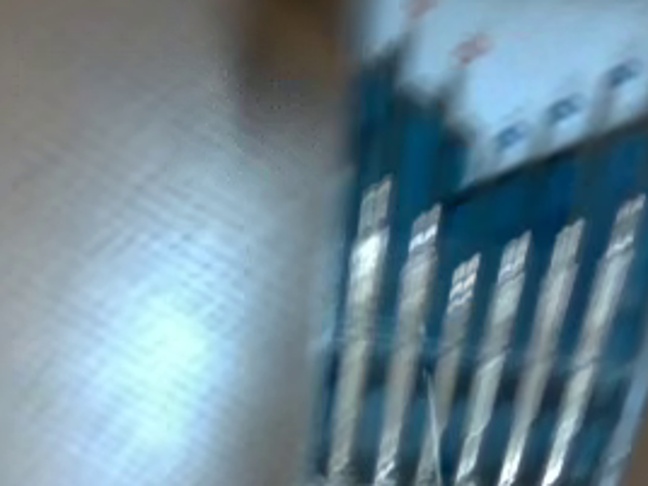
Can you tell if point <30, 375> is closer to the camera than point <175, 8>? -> nope
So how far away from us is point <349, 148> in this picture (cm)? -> 16.3cm
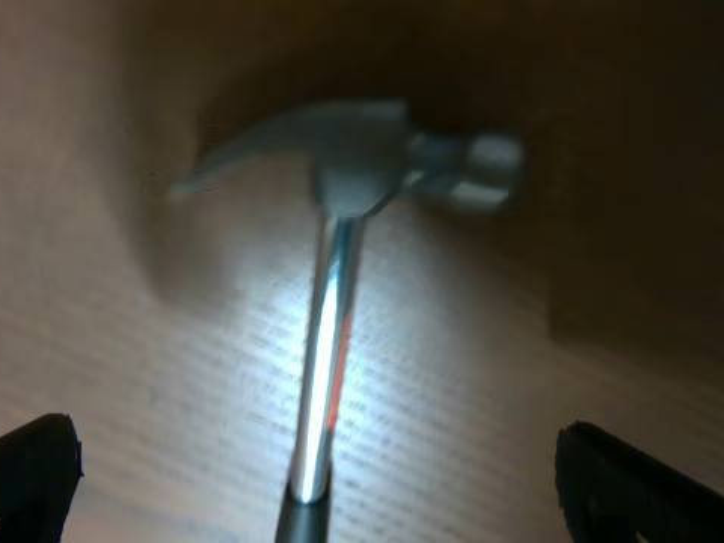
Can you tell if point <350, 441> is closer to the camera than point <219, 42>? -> nope
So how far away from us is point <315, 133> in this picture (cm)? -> 9.9cm
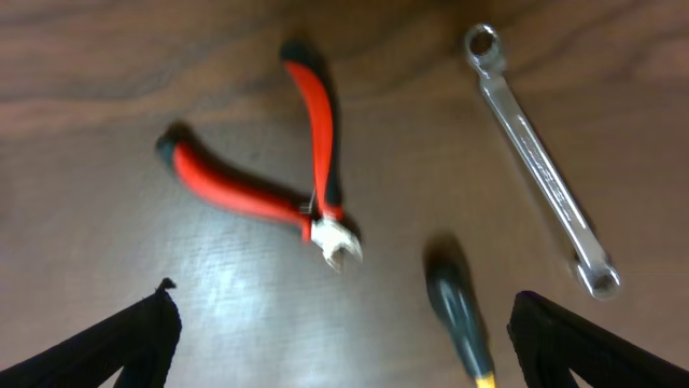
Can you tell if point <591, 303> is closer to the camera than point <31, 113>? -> nope
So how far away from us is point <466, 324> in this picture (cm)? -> 18.6cm
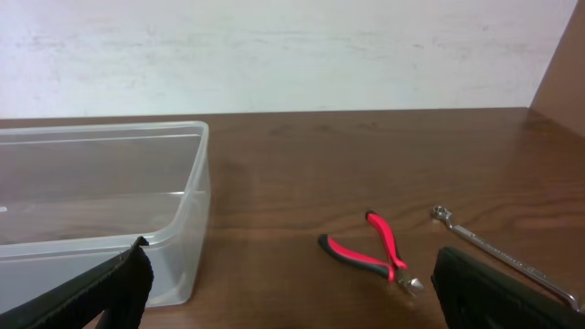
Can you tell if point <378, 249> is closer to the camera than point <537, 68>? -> yep
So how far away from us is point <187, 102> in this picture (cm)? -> 57.5cm
